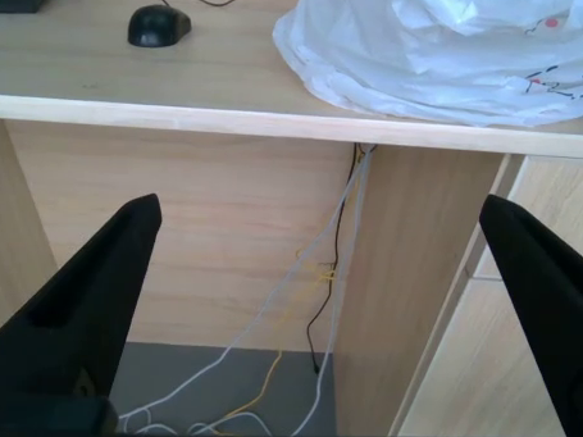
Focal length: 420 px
Query: Which is farther away in this picture, the spot at pixel (392, 136) or the spot at pixel (63, 232)?
A) the spot at pixel (63, 232)
B) the spot at pixel (392, 136)
Result: A) the spot at pixel (63, 232)
Query: how far between the spot at pixel (171, 12) and the bag at (461, 44)
A) 53.1 cm
B) 93.2 cm
C) 30.3 cm
D) 163.6 cm
Result: C) 30.3 cm
Query: Estimate how far from the lens the bag at (461, 44) is.
A) 24.0 cm
B) 36.1 cm
Result: A) 24.0 cm
Query: Let me know the depth of the spot at pixel (73, 301).
A) 8.6 cm
B) 47.8 cm
C) 15.2 cm
D) 27.0 cm
Result: A) 8.6 cm
Query: need distance the spot at pixel (392, 136) to the spot at pixel (241, 396)
A) 147.7 cm
B) 60.3 cm
C) 94.4 cm
Result: C) 94.4 cm
Query: Which is closer to the camera if you compare the spot at pixel (241, 396) and the spot at pixel (556, 379)?
A) the spot at pixel (241, 396)
B) the spot at pixel (556, 379)
Result: B) the spot at pixel (556, 379)
